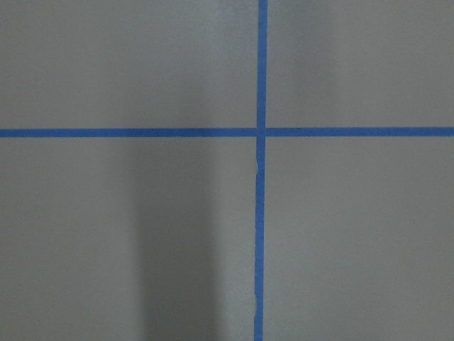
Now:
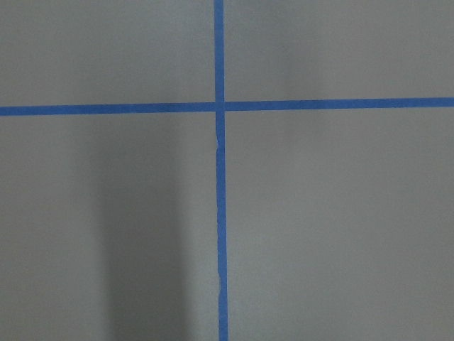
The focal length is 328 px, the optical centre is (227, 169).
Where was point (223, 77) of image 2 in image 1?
[265, 103]
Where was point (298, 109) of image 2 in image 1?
[338, 136]
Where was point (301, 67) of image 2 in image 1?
[342, 95]
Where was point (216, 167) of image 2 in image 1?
[254, 191]
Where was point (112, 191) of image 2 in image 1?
[154, 211]
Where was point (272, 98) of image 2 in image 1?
[312, 125]
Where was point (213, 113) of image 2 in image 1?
[254, 138]
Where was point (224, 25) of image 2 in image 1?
[267, 53]
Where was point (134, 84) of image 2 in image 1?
[178, 109]
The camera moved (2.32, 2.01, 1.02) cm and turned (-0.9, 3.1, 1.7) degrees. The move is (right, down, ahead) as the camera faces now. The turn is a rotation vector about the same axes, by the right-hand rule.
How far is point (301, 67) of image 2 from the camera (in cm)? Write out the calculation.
Match in image 1: (342, 95)
Lens distortion: small
Without the rotation = (342, 95) rotated by (0.9, -3.1, -1.7) degrees = (321, 88)
Disparity in y = 88 − 67 = 21 px
Pixels from centre = 88 − 169 = -81 px
Depth = (focal length × move down − pixels from centre × move ahead) / disparity = (328 × 2.01 − (-81) × 1.02) / 21 = (659.28 − (-82.62)) / 21 = 741.9 / 21 = 35.3 cm
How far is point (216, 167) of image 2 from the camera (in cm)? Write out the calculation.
Match in image 1: (254, 191)
Lens distortion: small
Without the rotation = (254, 191) rotated by (0.9, -3.1, -1.7) degrees = (237, 185)
Disparity in x = 237 − 216 = 21 px
Pixels from centre = 237 − 227 = 10 px
Depth = (focal length × move right − pixels from centre × move ahead) / disparity = (328 × 2.32 − 10 × 1.02) / 21 = (760.96 − 10.2) / 21 = 750.76 / 21 = 35.8 cm
